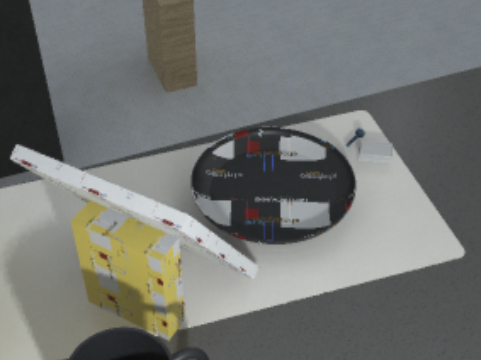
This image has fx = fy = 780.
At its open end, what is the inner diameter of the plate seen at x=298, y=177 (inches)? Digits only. 7.2
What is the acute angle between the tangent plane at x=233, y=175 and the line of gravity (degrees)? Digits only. 90
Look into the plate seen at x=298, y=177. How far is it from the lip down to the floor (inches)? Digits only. 0.7
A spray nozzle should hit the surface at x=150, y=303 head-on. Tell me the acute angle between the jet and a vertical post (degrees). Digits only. 90
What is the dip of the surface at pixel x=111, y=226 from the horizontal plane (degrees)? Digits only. 1
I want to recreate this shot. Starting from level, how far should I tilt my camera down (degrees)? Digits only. 44
